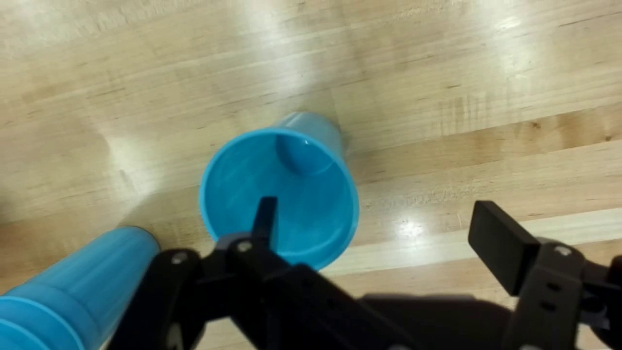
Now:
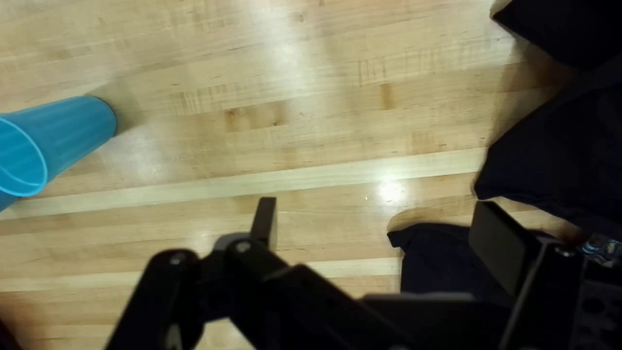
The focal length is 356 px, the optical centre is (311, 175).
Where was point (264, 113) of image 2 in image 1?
[593, 123]
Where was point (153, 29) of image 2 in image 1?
[436, 3]
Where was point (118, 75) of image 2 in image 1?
[360, 78]
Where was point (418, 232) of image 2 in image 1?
out of view
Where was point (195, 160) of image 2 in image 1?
[454, 202]
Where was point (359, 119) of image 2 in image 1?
out of view
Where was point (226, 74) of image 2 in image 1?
[543, 64]
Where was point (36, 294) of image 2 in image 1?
out of view
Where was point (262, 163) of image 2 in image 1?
[568, 200]
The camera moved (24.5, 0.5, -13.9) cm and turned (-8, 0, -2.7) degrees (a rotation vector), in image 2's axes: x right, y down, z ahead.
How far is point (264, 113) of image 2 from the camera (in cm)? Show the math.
Match in image 1: (593, 123)
Lens distortion: small
Without the rotation = (593, 123) rotated by (8, 0, 2.7) degrees = (604, 85)
Disparity in x = 604 − 264 = 340 px
Pixels from centre = 604 − 311 = 293 px
Depth = (focal length × move right − pixels from centre × move ahead) / disparity = (356 × 24.5 − 293 × (-13.9)) / 340 = (8722 − (-4072.7)) / 340 = 12794.7 / 340 = 37.6 cm
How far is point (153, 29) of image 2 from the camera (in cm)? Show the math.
Match in image 1: (436, 3)
Lens distortion: small
Without the rotation = (436, 3) rotated by (8, 0, 2.7) degrees = (456, -56)
Disparity in x = 456 − 153 = 303 px
Pixels from centre = 456 − 311 = 145 px
Depth = (focal length × move right − pixels from centre × move ahead) / disparity = (356 × 24.5 − 145 × (-13.9)) / 303 = (8722 − (-2015.5)) / 303 = 10737.5 / 303 = 35.4 cm
